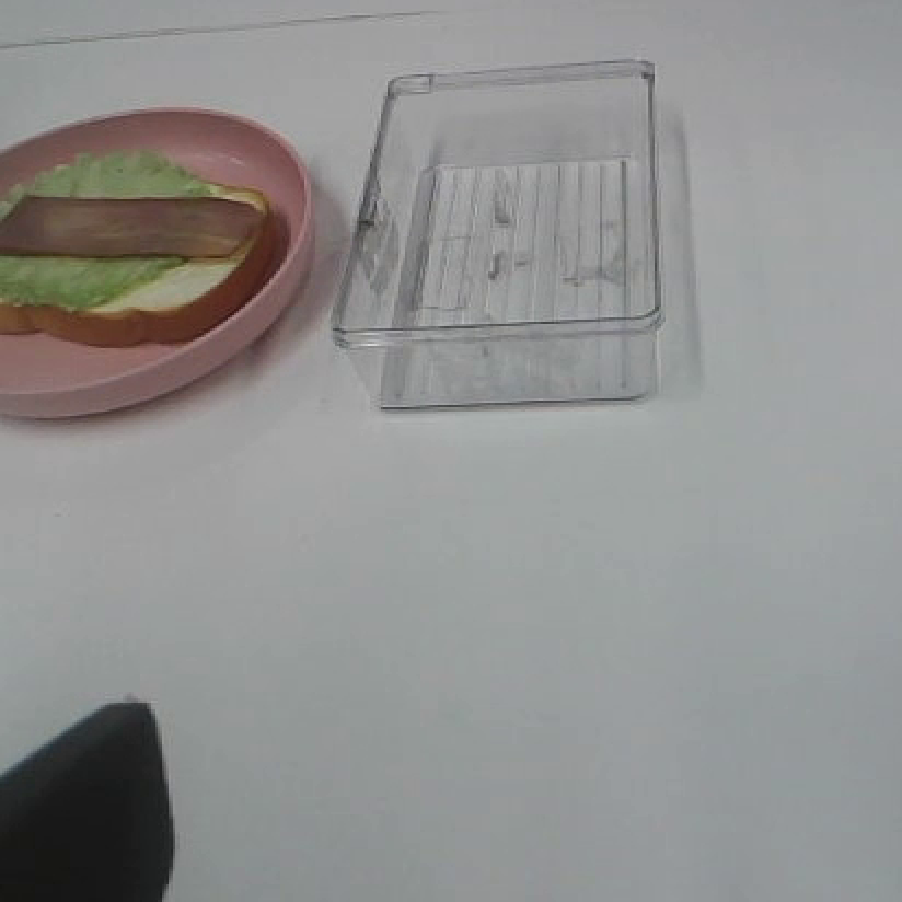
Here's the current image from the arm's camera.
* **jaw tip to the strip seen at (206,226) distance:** 0.45 m
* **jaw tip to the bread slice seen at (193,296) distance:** 0.42 m
